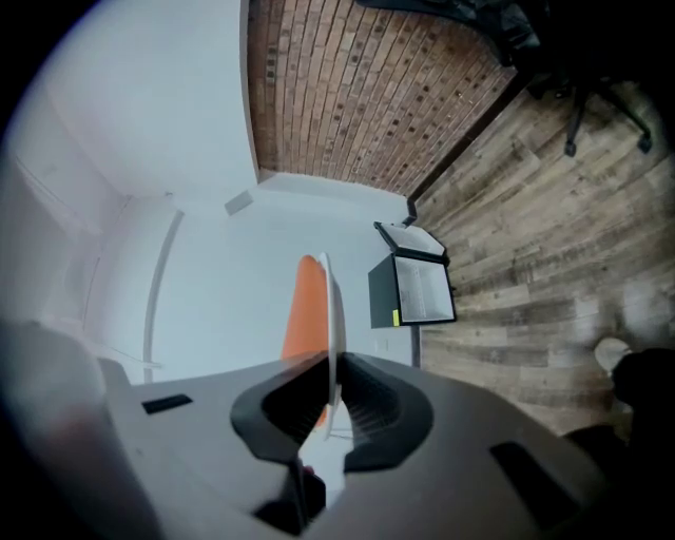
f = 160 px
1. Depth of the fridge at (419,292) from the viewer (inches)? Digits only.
35.6
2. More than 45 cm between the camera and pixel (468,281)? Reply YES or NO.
YES
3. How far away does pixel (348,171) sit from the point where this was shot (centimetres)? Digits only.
109.4
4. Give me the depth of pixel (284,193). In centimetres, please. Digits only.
107.3
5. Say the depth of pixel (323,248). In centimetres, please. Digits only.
114.9
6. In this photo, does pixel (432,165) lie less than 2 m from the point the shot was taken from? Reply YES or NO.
YES
